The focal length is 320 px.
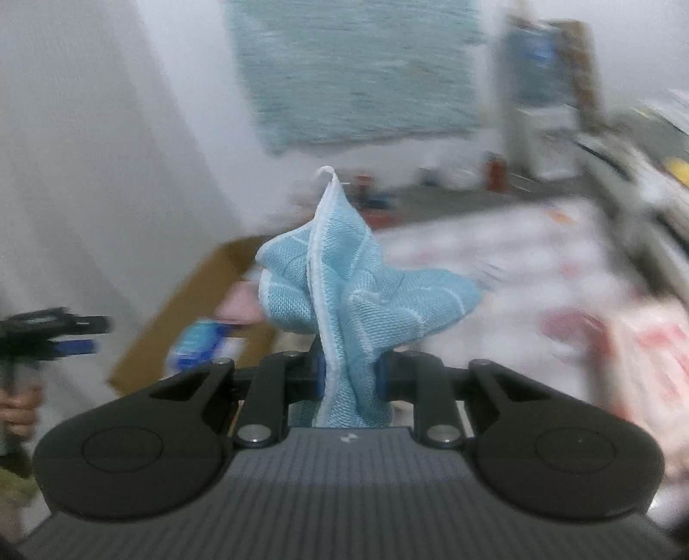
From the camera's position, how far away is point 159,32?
3.584 ft

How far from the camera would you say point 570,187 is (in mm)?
1214

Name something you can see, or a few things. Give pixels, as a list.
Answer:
- light blue woven cloth (366, 297)
- box (203, 280)

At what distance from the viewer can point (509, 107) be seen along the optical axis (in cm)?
132.9

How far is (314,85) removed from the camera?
4.874 feet

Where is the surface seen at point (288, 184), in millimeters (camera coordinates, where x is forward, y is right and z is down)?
(1906, -380, -557)

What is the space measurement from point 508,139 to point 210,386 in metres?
1.78

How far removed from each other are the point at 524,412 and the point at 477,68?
168.8 cm

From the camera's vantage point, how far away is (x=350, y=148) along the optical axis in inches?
66.77

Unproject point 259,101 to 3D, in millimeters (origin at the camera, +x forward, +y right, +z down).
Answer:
(1591, -515, -982)

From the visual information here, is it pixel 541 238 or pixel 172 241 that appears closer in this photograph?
pixel 541 238

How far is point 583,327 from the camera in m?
0.31

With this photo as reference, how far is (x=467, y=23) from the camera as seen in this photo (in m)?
1.11

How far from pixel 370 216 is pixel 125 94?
1.41 meters

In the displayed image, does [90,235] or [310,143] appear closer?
[90,235]

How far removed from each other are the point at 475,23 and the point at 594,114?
725mm

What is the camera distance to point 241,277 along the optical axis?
1.923ft

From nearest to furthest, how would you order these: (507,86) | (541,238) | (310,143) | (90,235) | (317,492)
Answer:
1. (317,492)
2. (541,238)
3. (90,235)
4. (507,86)
5. (310,143)
